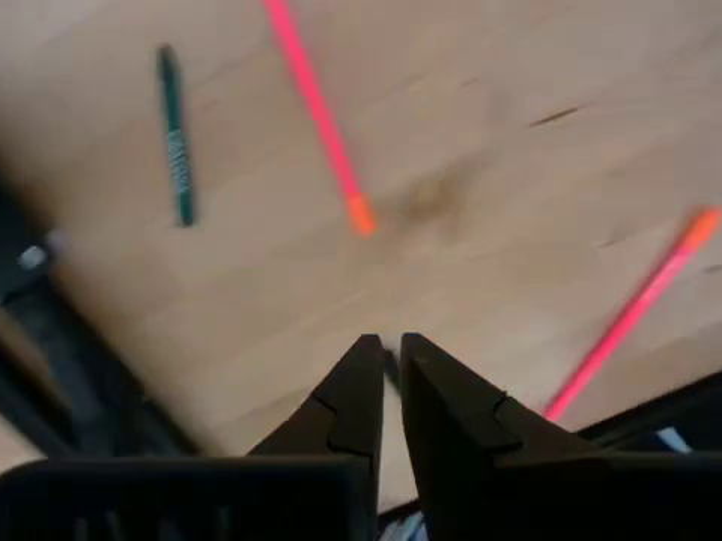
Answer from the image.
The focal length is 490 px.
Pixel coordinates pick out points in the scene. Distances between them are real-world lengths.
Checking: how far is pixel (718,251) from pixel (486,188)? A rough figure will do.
166 millimetres

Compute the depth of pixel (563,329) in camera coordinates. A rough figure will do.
330 millimetres

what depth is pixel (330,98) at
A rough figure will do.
248 millimetres

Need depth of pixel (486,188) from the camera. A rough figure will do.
280 millimetres

